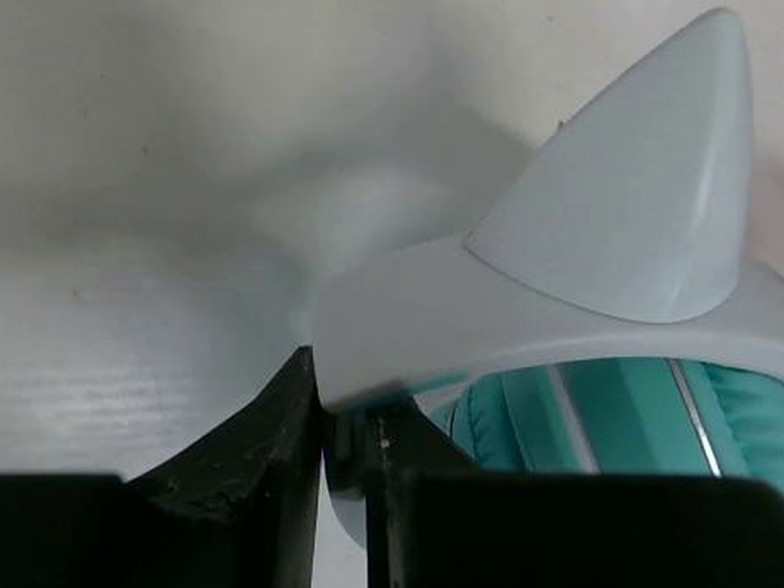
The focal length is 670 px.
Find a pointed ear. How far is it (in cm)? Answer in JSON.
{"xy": [623, 221], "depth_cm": 9.8}
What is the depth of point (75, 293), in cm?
14.9
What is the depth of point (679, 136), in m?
0.092
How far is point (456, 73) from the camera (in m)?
0.190
